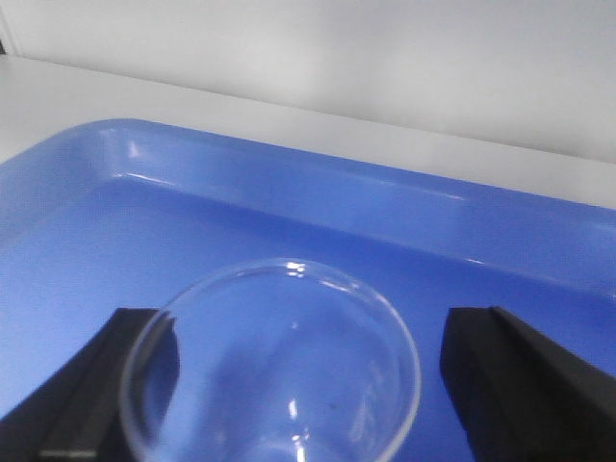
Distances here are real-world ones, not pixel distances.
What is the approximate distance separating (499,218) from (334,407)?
11.8 cm

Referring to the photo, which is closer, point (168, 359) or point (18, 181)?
point (168, 359)

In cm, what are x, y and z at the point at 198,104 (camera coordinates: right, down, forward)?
(-9.1, -9.3, 40.1)

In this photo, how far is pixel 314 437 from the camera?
165mm

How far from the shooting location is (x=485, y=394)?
8.1cm

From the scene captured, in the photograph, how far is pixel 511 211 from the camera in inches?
8.86

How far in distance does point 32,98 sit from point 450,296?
38.6 centimetres

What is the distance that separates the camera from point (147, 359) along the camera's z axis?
0.087 metres

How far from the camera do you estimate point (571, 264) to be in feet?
0.717

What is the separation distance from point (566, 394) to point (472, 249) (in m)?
0.168

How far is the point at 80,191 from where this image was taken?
26.9 cm

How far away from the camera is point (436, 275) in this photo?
0.228 m

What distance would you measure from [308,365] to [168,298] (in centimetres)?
7.8

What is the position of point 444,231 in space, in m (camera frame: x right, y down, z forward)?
(0.067, 0.008, 0.235)

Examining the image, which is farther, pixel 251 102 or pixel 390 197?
pixel 251 102

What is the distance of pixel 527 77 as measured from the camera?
30.5 cm

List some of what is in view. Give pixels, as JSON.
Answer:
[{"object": "beaker", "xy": [274, 371]}]

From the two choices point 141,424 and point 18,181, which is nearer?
point 141,424
